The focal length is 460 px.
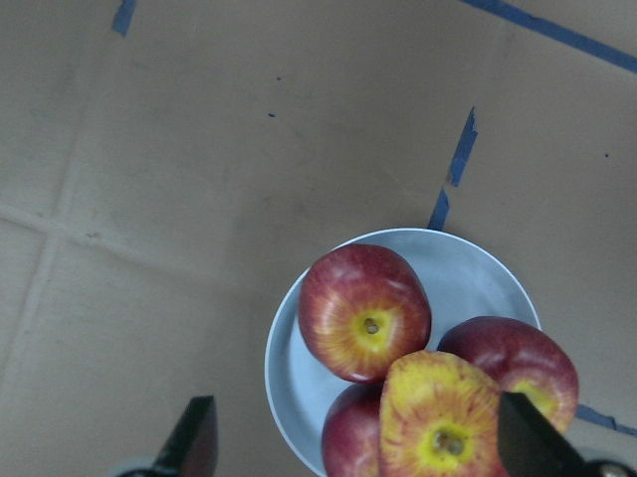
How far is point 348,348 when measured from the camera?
0.244m

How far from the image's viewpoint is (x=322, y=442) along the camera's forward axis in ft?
0.933

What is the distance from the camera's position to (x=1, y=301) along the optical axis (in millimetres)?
305

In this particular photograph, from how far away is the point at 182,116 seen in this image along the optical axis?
0.301 m

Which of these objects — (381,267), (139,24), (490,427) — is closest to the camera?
(490,427)

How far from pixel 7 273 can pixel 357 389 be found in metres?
0.241

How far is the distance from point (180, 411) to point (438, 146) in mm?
251

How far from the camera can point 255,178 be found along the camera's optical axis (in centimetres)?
30.6

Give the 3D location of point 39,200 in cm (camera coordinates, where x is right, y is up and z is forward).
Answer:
(-18.3, 2.5, 30.1)

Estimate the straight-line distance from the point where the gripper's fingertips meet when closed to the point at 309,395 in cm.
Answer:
16.3

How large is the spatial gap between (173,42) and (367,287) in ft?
0.657

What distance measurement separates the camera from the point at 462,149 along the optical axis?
0.311 meters

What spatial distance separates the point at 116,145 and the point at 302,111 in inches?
4.81

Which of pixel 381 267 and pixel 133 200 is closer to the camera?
pixel 381 267

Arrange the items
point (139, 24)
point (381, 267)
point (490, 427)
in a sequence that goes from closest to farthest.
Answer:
point (490, 427), point (381, 267), point (139, 24)

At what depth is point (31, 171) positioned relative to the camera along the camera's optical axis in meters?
0.299

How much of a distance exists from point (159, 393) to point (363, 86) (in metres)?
0.247

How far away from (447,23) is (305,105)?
0.355ft

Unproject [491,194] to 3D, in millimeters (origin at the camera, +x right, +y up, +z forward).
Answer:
(116, 30, 314)

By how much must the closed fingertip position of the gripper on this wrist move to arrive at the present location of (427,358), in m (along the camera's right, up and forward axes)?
(0.037, 0.003, 0.051)

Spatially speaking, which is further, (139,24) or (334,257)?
(139,24)

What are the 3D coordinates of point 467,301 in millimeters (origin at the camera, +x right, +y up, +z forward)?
(100, -43, 317)

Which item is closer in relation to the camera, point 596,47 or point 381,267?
point 381,267

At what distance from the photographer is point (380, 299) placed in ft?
0.797

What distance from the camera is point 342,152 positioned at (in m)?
0.307

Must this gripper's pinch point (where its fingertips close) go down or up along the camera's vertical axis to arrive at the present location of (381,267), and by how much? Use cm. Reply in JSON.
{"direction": "up", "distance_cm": 4.2}

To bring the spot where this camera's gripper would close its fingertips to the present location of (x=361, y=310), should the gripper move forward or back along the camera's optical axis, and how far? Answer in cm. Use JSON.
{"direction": "forward", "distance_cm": 8.3}
